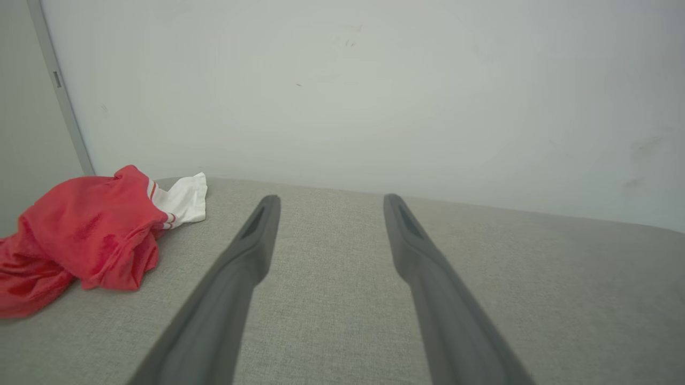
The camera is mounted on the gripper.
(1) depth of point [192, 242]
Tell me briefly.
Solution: Relative to the camera, point [192, 242] sits at a depth of 32.2 centimeters.
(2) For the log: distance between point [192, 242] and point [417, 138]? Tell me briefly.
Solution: The distance of point [192, 242] from point [417, 138] is about 50.3 centimeters.
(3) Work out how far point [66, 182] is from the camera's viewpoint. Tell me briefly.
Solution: The z-distance from the camera to point [66, 182] is 29.5 centimeters.
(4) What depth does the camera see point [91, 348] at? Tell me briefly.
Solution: In camera coordinates, point [91, 348] has a depth of 20.3 centimeters.
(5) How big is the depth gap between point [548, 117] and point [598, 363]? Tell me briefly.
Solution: How much farther point [548, 117] is than point [598, 363] from the camera: 36.1 centimeters.
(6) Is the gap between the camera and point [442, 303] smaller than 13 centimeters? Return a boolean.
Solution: True
